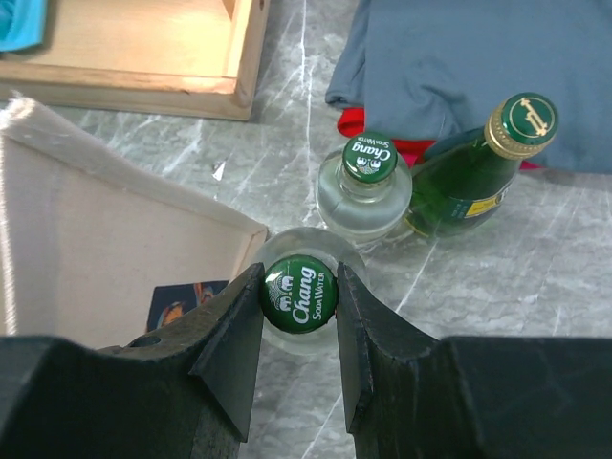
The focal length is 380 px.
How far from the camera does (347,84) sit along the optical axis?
33.6 centimetres

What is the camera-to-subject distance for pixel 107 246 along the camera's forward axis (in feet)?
0.497

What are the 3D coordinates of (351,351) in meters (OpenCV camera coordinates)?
(0.010, 0.033, 0.099)

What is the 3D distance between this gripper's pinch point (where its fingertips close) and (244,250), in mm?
203

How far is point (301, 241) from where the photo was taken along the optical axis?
0.169 meters

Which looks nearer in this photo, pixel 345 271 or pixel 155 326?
pixel 345 271

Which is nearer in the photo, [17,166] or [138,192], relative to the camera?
[17,166]

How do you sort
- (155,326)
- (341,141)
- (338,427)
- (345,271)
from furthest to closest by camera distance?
1. (341,141)
2. (338,427)
3. (155,326)
4. (345,271)

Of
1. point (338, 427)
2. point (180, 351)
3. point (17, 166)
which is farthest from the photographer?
point (338, 427)

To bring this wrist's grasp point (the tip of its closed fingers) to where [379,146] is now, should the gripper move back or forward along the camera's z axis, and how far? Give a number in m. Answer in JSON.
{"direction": "forward", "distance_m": 0.035}

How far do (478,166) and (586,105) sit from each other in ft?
0.588

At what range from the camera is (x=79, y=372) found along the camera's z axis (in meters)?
0.041

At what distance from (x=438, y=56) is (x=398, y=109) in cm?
5.3

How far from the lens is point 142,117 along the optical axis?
383 mm

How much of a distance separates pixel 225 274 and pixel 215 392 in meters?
0.231

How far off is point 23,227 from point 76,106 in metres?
0.358

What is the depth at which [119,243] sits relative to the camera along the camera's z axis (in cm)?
15.9

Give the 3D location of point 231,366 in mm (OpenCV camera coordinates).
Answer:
(-21, 36, 97)

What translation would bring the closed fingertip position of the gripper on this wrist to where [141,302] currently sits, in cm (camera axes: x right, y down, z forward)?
(-7.9, 1.8, 3.4)

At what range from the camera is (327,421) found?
326 millimetres

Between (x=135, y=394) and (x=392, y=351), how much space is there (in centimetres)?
4.2

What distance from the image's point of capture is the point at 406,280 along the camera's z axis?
13.34 inches

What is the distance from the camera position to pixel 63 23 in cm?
39.9

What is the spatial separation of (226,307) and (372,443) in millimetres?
48

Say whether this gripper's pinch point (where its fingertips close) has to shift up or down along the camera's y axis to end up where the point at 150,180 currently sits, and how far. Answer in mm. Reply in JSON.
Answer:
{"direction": "up", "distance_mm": 39}

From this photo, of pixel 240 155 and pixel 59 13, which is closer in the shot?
pixel 240 155

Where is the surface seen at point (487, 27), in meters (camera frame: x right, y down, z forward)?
(0.144, -0.165, 0.307)
